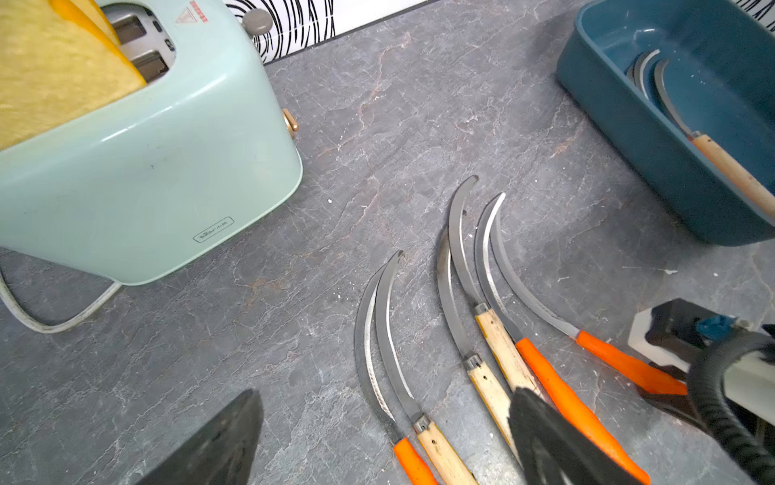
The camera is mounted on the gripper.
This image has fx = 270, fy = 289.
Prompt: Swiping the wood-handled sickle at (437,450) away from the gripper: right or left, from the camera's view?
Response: right

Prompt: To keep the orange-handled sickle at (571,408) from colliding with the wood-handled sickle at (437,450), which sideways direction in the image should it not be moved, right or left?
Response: left

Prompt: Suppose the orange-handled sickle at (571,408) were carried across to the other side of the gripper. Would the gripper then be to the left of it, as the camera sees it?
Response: no

